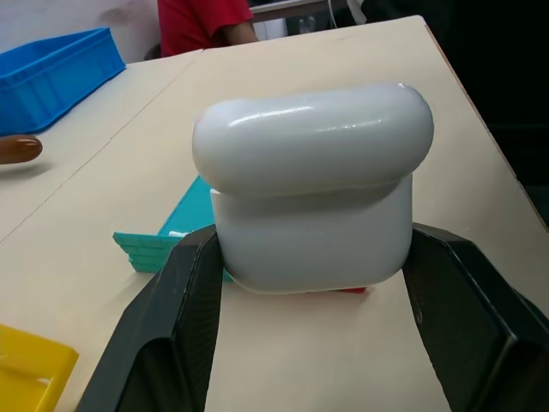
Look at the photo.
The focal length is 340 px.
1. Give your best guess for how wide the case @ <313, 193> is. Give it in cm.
5 centimetres
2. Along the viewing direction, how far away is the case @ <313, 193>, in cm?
8 centimetres
